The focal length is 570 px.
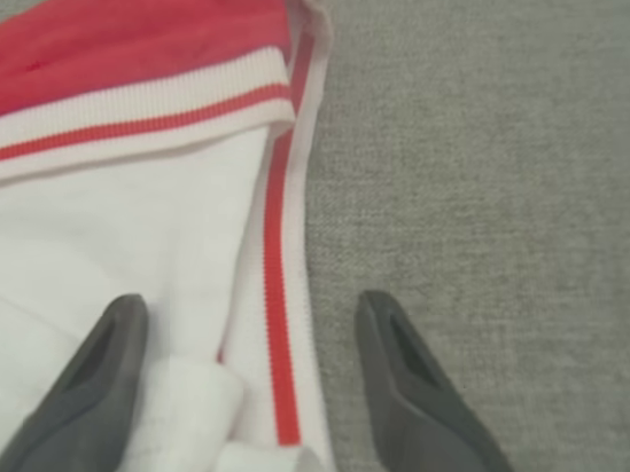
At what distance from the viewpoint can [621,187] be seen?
0.112 metres

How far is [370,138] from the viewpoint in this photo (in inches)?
5.04

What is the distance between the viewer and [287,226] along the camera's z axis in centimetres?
11.0

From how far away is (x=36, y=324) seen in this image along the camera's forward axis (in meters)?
0.097

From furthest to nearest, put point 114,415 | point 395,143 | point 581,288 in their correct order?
point 395,143 > point 581,288 > point 114,415

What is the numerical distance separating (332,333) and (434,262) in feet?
0.075

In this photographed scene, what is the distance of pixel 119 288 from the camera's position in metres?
0.102

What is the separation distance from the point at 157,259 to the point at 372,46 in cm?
8.3

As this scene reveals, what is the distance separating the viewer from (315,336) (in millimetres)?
100

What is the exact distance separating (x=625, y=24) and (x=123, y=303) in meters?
0.132

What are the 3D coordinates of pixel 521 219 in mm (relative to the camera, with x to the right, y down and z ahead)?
(37, -3, 110)

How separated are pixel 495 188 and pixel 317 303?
0.138 ft

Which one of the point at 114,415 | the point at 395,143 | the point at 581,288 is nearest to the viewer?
the point at 114,415

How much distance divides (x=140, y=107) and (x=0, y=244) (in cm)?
4.0

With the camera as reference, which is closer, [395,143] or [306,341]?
[306,341]

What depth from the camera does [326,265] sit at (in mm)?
108

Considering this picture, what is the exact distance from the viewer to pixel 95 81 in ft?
0.378

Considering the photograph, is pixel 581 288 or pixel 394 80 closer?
pixel 581 288

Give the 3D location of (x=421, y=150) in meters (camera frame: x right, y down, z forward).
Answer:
(0.021, -0.018, 0.124)

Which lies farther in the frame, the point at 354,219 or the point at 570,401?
the point at 354,219

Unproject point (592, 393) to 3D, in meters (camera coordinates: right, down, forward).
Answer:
(0.041, 0.024, 0.089)

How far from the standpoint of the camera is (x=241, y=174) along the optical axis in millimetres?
107

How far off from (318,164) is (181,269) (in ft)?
0.132
